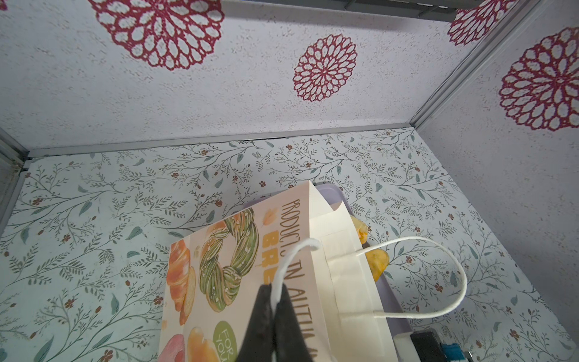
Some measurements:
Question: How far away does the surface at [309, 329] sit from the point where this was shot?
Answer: 142 millimeters.

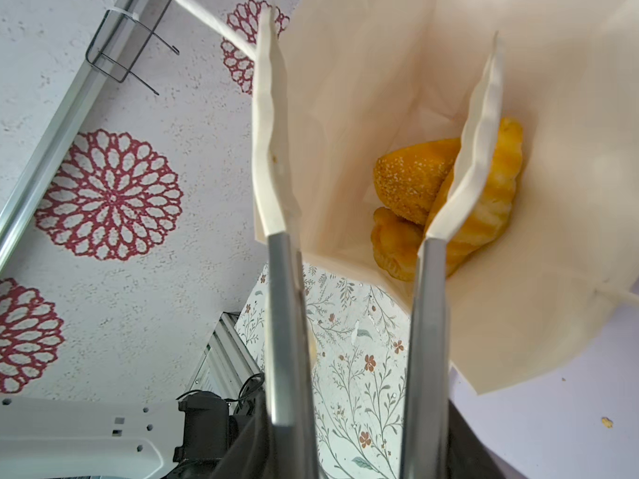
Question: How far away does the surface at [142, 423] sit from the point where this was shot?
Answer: 349 millimeters.

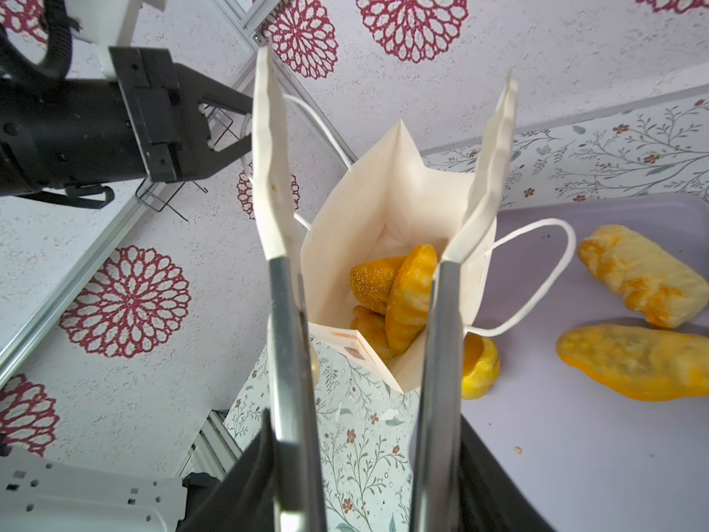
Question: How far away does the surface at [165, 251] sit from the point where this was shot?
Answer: 649 millimeters.

